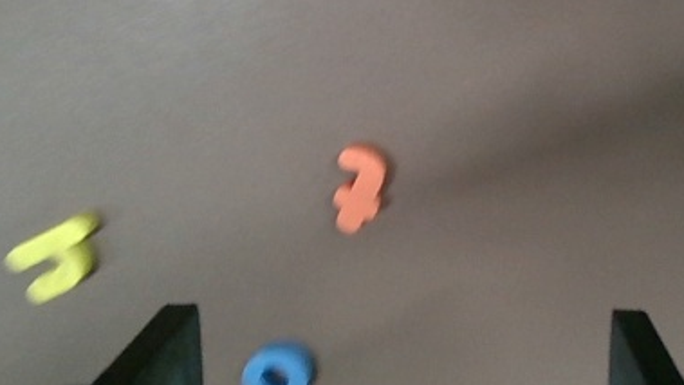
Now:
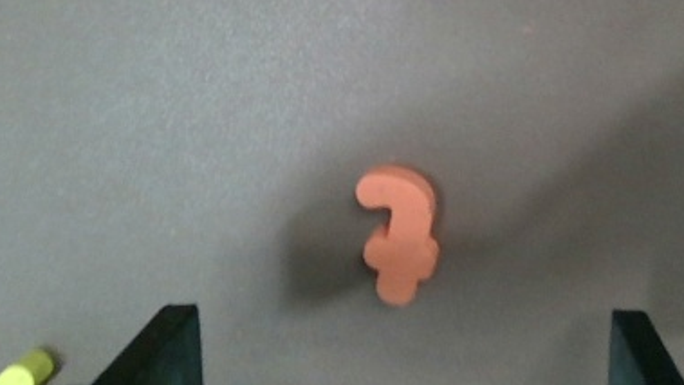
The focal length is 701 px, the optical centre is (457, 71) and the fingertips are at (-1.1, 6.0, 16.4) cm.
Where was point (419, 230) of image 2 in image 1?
[373, 189]
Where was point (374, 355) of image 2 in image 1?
[322, 261]
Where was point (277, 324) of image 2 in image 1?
[259, 232]
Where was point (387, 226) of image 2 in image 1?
[352, 184]
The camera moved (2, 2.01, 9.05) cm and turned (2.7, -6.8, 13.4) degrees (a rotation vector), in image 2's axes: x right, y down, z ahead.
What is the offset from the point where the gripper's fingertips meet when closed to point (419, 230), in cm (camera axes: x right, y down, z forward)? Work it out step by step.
Same point in image 1: (373, 189)
Lens distortion: small
With the camera's turn undone = (373, 189) rotated by (-2.7, 6.8, -13.4) degrees = (489, 229)
Shift in x = 489 - 419 = 70 px
Pixels from centre = 489 - 457 = 32 px
Depth = (focal length · move right - pixels from centre · move ahead) / shift = (701 · 2 - 32 · 9.05) / 70 = (1402 - 289.6) / 70 = 1112.4 / 70 = 15.9 cm
Right of the camera = (x - centre x) · depth / focal length = (419 - 457) · 15.9 / 701 = -0.9 cm
Down from the camera = (y - centre y) · depth / focal length = (230 - 71) · 15.9 / 701 = 3.6 cm
Offset = (right, down, depth) - fingertips = (-0.9, 3.6, 15.9) - (-1.1, 6.0, 16.4) = (0.2, -2.4, -0.5) cm
Between the fingers? no
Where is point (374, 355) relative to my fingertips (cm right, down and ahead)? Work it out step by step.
Same point in image 1: (322, 261)
Lens distortion: small
With the camera's turn undone = (322, 261) rotated by (-2.7, 6.8, -13.4) degrees = (456, 311)
Shift in x = 456 - 374 = 82 px
Pixels from centre = 456 - 457 = -1 px
Depth = (focal length · move right - pixels from centre · move ahead) / shift = (701 · 2 - (-1) · 9.05) / 82 = (1402 - (-9.05)) / 82 = 1411.05 / 82 = 17.2 cm
Right of the camera = (x - centre x) · depth / focal length = (374 - 457) · 17.2 / 701 = -2.0 cm
Down from the camera = (y - centre y) · depth / focal length = (355 - 71) · 17.2 / 701 = 7.0 cm
Offset = (right, down, depth) - fingertips = (-2.0, 7.0, 17.2) - (-1.1, 6.0, 16.4) = (-0.9, 1.0, 0.8) cm
Between the fingers? maybe
